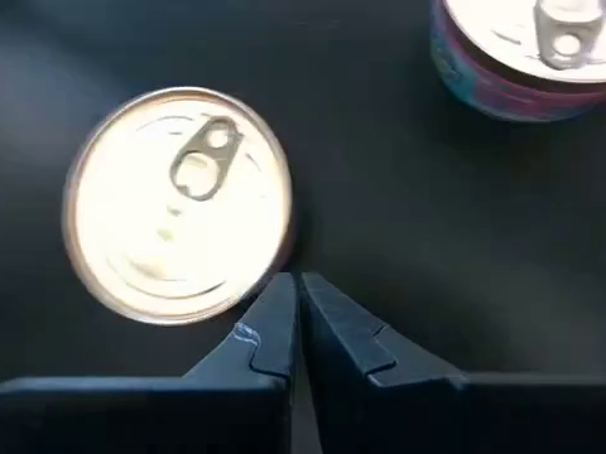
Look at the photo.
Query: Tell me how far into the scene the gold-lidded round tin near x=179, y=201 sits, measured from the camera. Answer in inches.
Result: 5.5 in
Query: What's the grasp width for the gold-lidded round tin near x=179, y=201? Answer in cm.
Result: 8.1 cm
